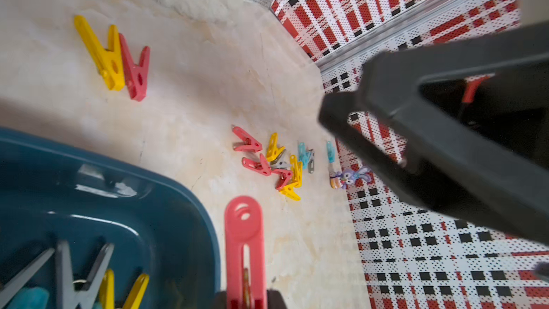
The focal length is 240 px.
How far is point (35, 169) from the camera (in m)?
0.110
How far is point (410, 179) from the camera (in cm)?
12.6
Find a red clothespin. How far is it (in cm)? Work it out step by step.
Position in the image: (243, 221)
Edge pixels: (227, 290), (266, 289)
Size in pixels = √((266 - 227)² + (290 - 289)²) = 39 px
True size ≈ 1.4 cm
Depth = focal length × true size / size in pixels = 240 × 1.4 / 39 = 8.6 cm
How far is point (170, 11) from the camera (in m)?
0.278
